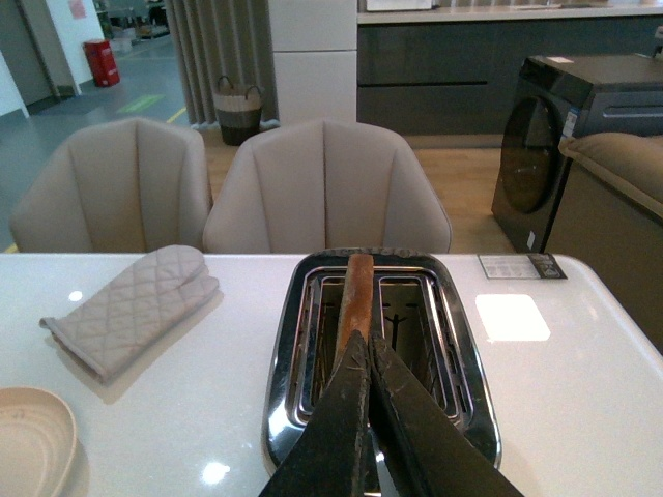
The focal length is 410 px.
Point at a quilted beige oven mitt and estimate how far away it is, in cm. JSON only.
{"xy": [130, 304], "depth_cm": 59.8}
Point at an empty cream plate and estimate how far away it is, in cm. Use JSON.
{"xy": [31, 436], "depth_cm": 44.5}
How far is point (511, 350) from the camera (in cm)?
56.0
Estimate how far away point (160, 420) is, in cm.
47.4
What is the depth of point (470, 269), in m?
0.710
